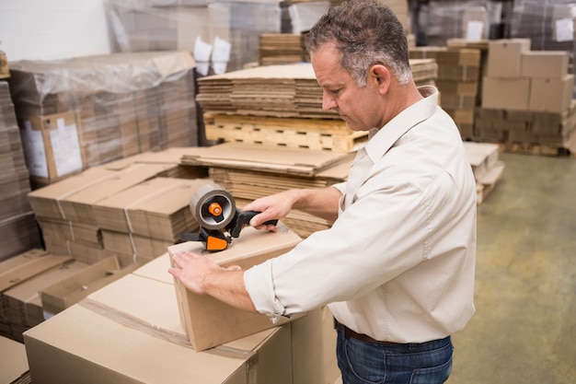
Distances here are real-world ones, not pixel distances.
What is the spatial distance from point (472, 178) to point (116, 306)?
1571 millimetres

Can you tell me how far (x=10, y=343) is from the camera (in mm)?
2639

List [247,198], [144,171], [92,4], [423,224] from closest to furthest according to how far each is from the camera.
[423,224] < [247,198] < [144,171] < [92,4]

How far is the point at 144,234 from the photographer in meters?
3.61

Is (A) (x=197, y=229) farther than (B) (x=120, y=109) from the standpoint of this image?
No

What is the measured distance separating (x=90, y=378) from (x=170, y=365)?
1.09 ft

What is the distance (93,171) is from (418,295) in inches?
139

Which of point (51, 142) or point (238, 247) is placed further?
point (51, 142)

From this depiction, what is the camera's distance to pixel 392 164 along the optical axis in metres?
1.49

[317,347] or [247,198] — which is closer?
[317,347]

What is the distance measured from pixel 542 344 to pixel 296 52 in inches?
154

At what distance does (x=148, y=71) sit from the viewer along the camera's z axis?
199 inches

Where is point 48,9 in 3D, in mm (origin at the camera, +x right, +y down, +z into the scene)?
(-2367, -1799, 4926)

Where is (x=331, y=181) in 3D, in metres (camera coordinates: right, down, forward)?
(0.29, -0.07, 3.28)

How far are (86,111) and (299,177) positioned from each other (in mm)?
2194

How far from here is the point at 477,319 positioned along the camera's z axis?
3.86 metres

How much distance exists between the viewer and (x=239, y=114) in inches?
156

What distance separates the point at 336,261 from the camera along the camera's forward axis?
1392mm

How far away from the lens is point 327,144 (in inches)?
142

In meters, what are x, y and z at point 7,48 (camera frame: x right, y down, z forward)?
(-2.57, -1.31, 4.57)

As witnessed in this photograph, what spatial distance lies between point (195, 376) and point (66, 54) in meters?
4.58

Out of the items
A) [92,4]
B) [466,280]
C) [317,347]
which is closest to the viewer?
[466,280]

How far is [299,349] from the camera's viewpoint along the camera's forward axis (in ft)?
7.07
